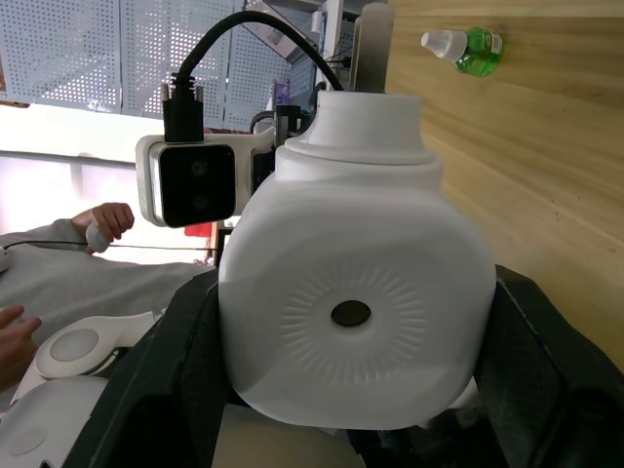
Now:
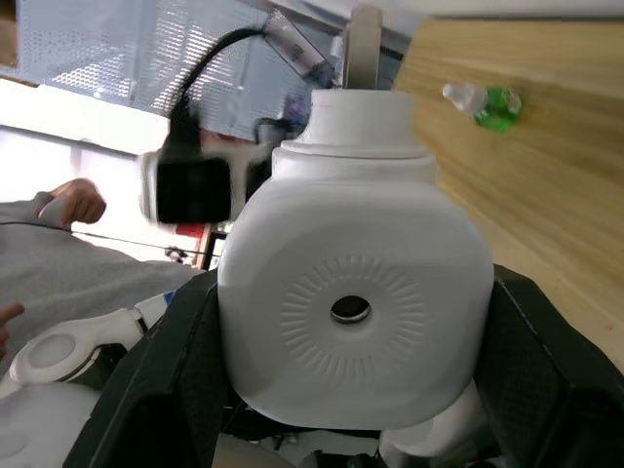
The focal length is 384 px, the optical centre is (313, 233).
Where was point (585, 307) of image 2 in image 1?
[587, 234]
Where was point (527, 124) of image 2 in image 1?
[511, 62]
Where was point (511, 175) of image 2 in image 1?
[500, 116]
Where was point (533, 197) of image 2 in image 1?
[525, 134]
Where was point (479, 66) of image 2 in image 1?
[457, 13]
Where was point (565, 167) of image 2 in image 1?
[553, 98]
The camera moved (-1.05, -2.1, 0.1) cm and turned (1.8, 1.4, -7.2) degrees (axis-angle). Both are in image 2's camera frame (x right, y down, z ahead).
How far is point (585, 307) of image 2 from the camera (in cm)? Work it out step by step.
Match in image 1: (587, 234)
Lens distortion: small
Corrected for the turn = (587, 234) rotated by (-1.8, -1.4, 7.2) degrees = (571, 279)
Disparity in y = 279 - 307 = -28 px
Pixels from centre = 279 - 233 = 46 px
Depth = (focal length · move down - pixels from centre · move ahead) / disparity = (384 · (-2.1) - 46 · 0.1) / (-28) = (-806.4 - 4.6) / (-28) = -811 / (-28) = 29.0 cm
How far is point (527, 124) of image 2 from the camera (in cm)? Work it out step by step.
Match in image 1: (511, 62)
Lens distortion: small
Corrected for the turn = (511, 62) rotated by (-1.8, -1.4, 7.2) degrees = (515, 103)
Disparity in y = 103 - 124 = -21 px
Pixels from centre = 103 - 233 = -130 px
Depth = (focal length · move down - pixels from centre · move ahead) / disparity = (384 · (-2.1) - (-130) · 0.1) / (-21) = (-806.4 - (-13)) / (-21) = -793.4 / (-21) = 37.8 cm
